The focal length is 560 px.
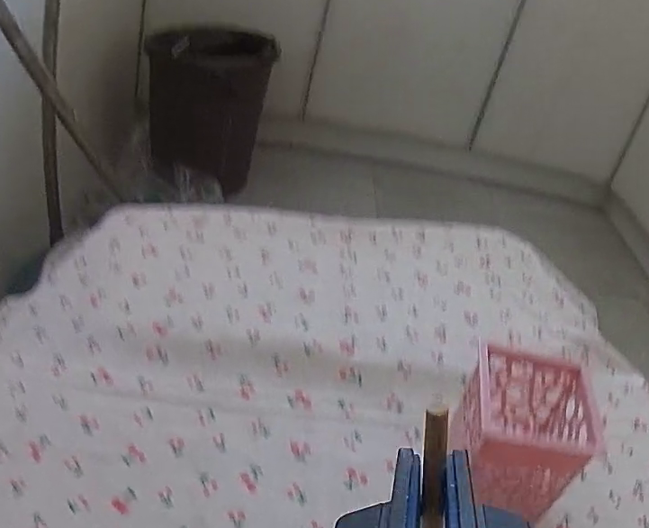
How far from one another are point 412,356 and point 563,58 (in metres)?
1.000

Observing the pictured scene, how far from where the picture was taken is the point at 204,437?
0.366 meters

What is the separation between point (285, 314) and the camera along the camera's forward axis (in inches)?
18.37

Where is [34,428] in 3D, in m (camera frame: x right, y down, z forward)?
(-0.211, 0.106, 0.345)

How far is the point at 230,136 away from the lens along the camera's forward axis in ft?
3.301

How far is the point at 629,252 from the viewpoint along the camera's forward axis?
4.068ft

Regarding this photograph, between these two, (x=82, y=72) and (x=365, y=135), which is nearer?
(x=82, y=72)

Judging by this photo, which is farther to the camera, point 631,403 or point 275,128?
point 275,128

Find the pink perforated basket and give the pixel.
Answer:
(531,428)

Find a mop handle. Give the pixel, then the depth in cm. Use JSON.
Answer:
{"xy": [20, 32], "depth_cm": 44.9}

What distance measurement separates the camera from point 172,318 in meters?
0.448

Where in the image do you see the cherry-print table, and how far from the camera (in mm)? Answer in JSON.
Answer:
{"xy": [148, 428], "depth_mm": 363}

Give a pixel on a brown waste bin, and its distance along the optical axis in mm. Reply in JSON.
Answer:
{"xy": [208, 104], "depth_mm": 942}

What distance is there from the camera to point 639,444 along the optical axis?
1.342 ft

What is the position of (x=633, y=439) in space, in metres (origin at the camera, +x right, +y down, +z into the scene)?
(0.267, 0.151, 0.414)

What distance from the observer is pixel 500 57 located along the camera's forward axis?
1.151 metres

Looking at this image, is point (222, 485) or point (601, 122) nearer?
point (222, 485)

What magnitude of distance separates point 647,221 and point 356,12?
818mm

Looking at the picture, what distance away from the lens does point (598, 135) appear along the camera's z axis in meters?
1.253

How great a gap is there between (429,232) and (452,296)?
0.358 ft

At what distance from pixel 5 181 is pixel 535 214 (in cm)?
113.2
